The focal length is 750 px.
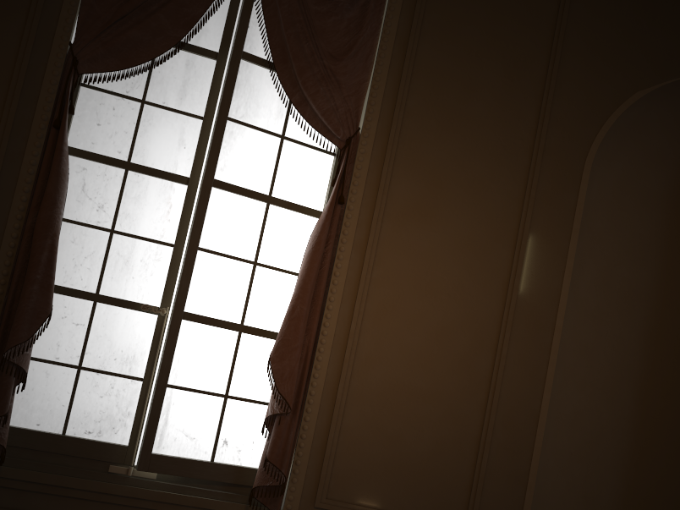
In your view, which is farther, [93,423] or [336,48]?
[336,48]

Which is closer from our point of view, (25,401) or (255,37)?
(25,401)

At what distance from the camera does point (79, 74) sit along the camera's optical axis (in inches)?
128

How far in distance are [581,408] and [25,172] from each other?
2.65 m

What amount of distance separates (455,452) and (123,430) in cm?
149

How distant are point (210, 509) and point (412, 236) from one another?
1.55 metres

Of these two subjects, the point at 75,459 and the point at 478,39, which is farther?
the point at 478,39

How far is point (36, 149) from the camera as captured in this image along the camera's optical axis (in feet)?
10.3

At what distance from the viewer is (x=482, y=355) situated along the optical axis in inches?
129

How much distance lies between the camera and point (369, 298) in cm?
338

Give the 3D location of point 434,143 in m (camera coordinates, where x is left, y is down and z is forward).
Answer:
(-0.44, -0.51, 3.49)

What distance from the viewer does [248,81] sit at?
3.58 m

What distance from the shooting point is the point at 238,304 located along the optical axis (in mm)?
3474

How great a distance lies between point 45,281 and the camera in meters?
2.99

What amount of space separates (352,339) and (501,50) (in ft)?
4.97

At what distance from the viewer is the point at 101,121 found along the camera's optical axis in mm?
3485

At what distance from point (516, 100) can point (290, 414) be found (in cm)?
176

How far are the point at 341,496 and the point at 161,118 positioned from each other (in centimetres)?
191

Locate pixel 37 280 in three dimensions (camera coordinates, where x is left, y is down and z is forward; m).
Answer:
(1.19, 0.10, 2.96)

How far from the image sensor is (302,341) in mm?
3253

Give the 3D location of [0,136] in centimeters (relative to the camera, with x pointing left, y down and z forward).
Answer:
(136, -47, 307)
